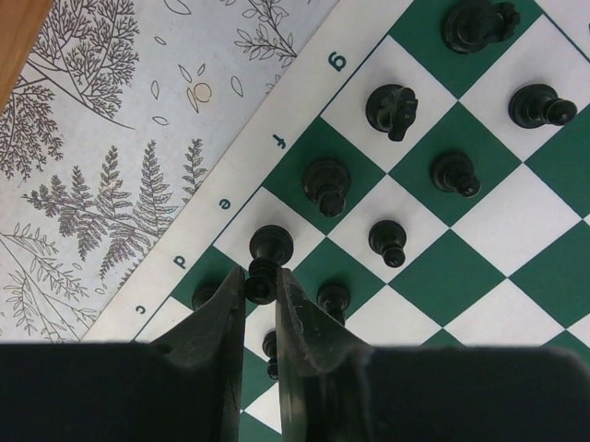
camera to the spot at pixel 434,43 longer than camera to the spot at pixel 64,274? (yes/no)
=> no
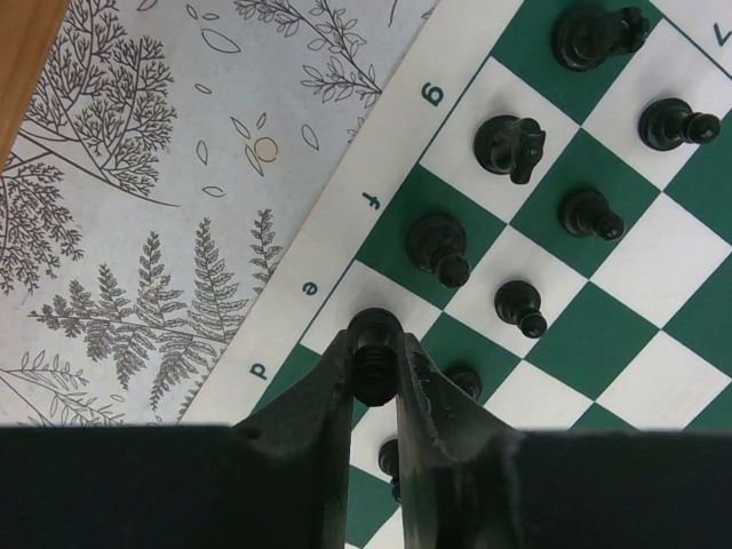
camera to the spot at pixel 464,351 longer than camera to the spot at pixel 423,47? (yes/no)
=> yes
